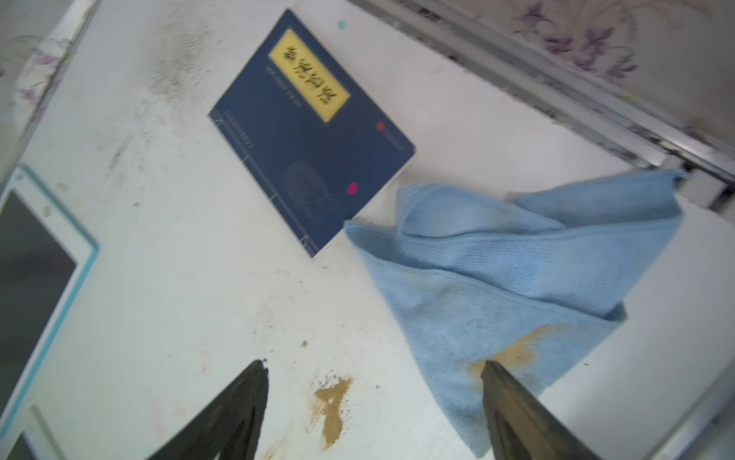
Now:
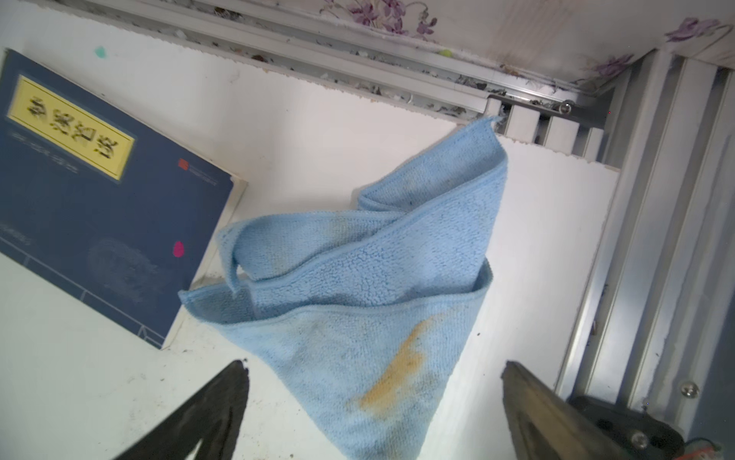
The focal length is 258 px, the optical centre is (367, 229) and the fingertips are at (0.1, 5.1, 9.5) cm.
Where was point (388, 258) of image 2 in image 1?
[543, 258]
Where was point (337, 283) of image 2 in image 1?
[482, 262]
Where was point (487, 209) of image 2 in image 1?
[646, 253]
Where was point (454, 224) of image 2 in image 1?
[607, 255]
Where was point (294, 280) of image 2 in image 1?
[445, 246]
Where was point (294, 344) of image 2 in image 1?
[419, 298]
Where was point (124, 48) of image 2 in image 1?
[358, 25]
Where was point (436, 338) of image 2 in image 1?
[554, 346]
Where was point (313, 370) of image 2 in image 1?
[435, 323]
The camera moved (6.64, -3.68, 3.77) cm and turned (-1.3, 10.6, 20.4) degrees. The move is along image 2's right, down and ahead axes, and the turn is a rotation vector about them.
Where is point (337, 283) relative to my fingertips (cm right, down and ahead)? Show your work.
Match in image 1: (482, 262)
Lens distortion: small
Corrected for the turn = (482, 262) rotated by (1.3, -10.6, -20.4) degrees = (432, 223)
Disparity in x = 432 - 337 = 95 px
Pixels from centre = 432 - 367 = 65 px
Depth = (focal length · move right - pixels from centre · move ahead) / disparity = (258 · 6.64 - 65 · 3.77) / 95 = (1713.12 - 245.05) / 95 = 1468.07 / 95 = 15.5 cm
Right of the camera ≈ -1.8 cm
Down from the camera ≈ 3.0 cm
From the fingertips = (right, down, depth) - fingertips = (-1.8, 3.0, 15.5) - (0.1, 5.1, 9.5) = (-1.9, -2.1, 6.0) cm
If I closed now, would that point be between the fingertips? no
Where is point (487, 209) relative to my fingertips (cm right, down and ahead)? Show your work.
Match in image 1: (646, 253)
Lens distortion: small
Corrected for the turn = (646, 253) rotated by (1.3, -10.6, -20.4) degrees = (552, 168)
Disparity in x = 552 - 487 = 65 px
Pixels from centre = 552 - 367 = 185 px
Depth = (focal length · move right - pixels from centre · move ahead) / disparity = (258 · 6.64 - 185 · 3.77) / 65 = (1713.12 - 697.45) / 65 = 1015.67 / 65 = 15.6 cm
Right of the camera = (x - centre x) · depth / focal length = (487 - 367) · 15.6 / 258 = 7.3 cm
Down from the camera = (y - centre y) · depth / focal length = (209 - 229) · 15.6 / 258 = -1.2 cm
From the fingertips = (right, down, depth) - fingertips = (7.3, -1.2, 15.6) - (0.1, 5.1, 9.5) = (7.2, -6.3, 6.1) cm
If I closed now, would that point be between the fingertips? no
